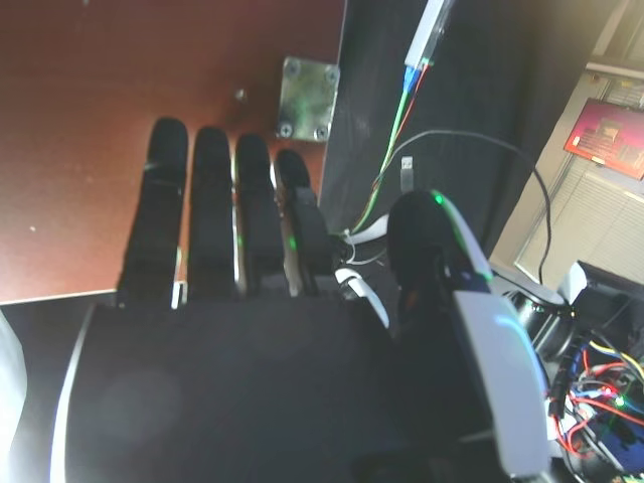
Check whether the distance from the camera to point (462, 120) exceeds 120 cm. Return a boolean.
Answer: false
Compute the depth of point (343, 209) in camera coordinates.
Answer: ~95 cm
From this vantage point, how far off is point (517, 97)?
Answer: ~92 cm
Report the depth value at point (432, 178).
Answer: ~100 cm
